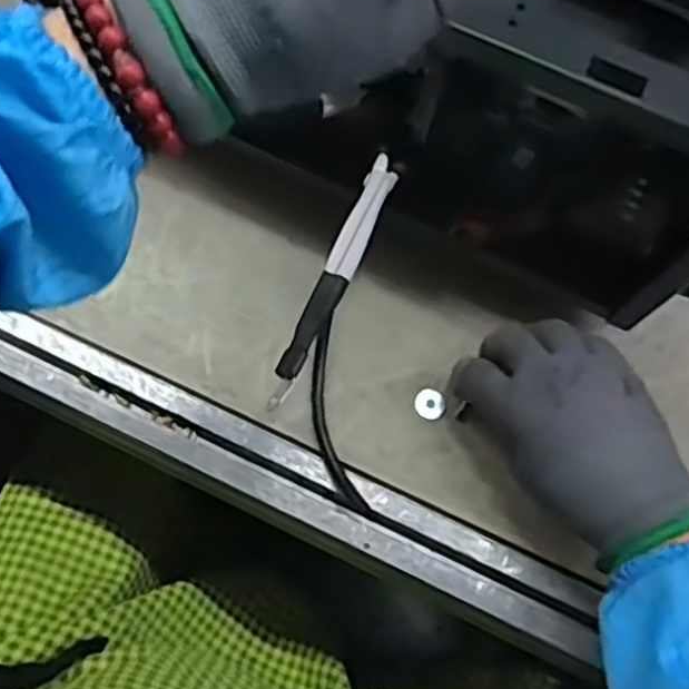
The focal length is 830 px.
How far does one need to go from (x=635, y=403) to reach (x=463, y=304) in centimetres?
12.4

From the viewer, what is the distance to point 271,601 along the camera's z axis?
696mm

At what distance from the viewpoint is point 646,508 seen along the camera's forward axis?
0.431 m

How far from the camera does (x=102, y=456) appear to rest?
686mm

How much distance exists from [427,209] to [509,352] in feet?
0.350

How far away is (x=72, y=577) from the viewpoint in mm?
603

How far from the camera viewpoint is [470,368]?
489 millimetres

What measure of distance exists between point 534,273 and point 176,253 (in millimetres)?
230

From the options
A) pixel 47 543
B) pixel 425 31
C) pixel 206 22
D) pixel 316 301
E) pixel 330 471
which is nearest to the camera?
pixel 206 22

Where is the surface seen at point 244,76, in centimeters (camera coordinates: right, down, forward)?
(-3.1, -8.3, 24.9)

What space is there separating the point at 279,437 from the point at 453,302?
14.1 centimetres

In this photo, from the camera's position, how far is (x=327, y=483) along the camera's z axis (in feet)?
1.683

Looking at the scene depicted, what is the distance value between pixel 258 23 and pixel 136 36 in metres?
0.039

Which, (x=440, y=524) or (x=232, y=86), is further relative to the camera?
(x=440, y=524)

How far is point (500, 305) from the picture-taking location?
1.761 feet

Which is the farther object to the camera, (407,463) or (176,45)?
(407,463)

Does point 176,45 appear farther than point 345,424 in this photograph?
No

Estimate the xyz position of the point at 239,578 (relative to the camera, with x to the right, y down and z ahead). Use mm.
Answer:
(-89, 195, 700)

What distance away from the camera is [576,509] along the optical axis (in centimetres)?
44.4

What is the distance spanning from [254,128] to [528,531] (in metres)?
0.301

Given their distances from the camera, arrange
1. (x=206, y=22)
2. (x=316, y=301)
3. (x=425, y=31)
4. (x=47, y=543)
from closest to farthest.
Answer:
(x=206, y=22) → (x=425, y=31) → (x=316, y=301) → (x=47, y=543)

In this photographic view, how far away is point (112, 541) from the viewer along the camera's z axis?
63.7 centimetres

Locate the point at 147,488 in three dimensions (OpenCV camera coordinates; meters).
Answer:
(-0.167, 0.120, 0.692)
